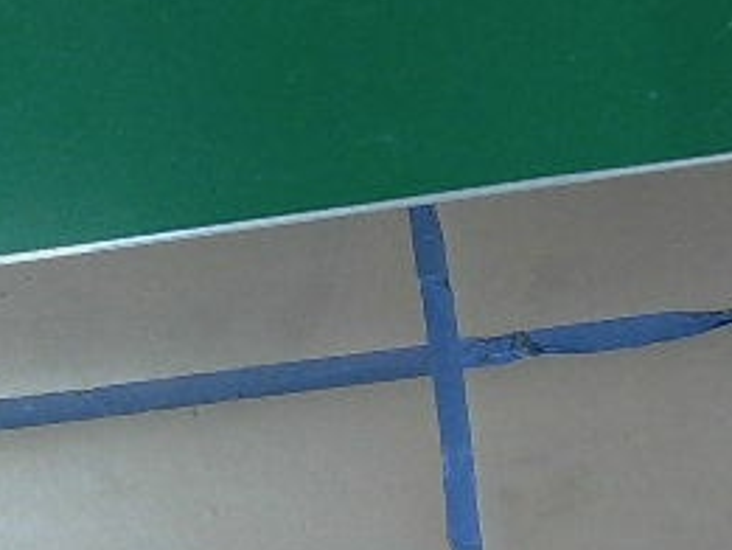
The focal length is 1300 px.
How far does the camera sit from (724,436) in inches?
16.50

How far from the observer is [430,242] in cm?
42.0

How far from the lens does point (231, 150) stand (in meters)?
0.35

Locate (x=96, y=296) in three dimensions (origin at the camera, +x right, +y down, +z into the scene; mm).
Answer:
(-87, 7, 422)

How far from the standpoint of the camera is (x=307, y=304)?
1.382 ft

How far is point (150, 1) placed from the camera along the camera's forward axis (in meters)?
0.35

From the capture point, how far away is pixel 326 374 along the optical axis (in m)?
0.42

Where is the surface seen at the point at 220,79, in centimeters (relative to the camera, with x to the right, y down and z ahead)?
(-3.9, -5.2, 35.2)

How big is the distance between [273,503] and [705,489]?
140 mm

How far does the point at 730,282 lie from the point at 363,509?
0.14 metres

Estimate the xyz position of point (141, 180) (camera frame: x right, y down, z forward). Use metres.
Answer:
(-0.060, -0.025, 0.351)

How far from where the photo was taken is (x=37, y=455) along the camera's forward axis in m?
0.42

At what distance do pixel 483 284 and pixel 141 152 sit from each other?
0.12 metres

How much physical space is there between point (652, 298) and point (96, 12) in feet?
0.63

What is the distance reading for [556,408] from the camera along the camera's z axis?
42.0cm

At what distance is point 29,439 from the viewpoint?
0.42m

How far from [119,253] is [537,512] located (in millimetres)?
159

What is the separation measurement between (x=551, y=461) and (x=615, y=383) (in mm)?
33
